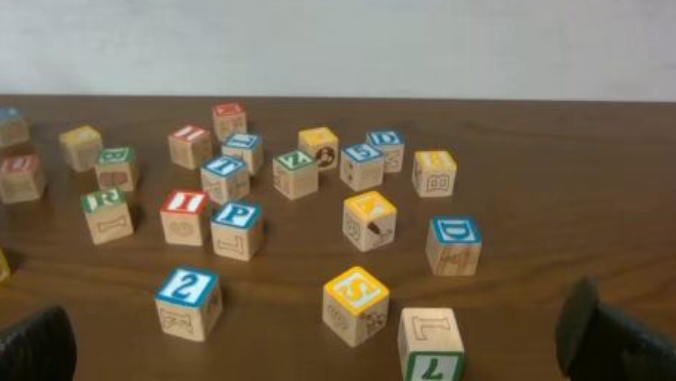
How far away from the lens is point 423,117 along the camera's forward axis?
0.566m

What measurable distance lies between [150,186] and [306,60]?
25.5 centimetres

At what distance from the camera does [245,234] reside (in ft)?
1.108

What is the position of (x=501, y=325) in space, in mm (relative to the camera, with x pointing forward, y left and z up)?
(310, -102, -84)

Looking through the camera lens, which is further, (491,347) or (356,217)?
(356,217)

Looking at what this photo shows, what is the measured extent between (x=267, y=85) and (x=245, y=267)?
31.7 centimetres

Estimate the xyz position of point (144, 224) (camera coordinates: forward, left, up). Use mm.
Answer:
(385, 158, -28)

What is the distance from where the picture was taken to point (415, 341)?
262 millimetres

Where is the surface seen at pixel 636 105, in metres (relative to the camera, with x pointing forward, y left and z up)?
(0.603, -0.365, 0.104)

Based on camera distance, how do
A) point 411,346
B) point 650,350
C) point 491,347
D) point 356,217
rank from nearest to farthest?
point 650,350 → point 411,346 → point 491,347 → point 356,217

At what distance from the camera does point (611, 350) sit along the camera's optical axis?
0.084 metres

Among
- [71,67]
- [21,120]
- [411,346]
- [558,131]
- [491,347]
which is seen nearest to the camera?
[411,346]

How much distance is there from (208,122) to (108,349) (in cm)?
31.1

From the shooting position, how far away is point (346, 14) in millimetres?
553

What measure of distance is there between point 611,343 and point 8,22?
2.222 ft

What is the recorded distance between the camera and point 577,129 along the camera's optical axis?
545 mm

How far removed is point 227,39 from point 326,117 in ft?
0.505

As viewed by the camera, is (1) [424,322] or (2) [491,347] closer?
(1) [424,322]

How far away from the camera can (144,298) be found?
318 mm

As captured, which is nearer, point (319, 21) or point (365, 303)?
point (365, 303)

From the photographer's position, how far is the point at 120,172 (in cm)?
40.6

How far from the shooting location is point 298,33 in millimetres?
564

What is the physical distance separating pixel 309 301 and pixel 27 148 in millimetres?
367
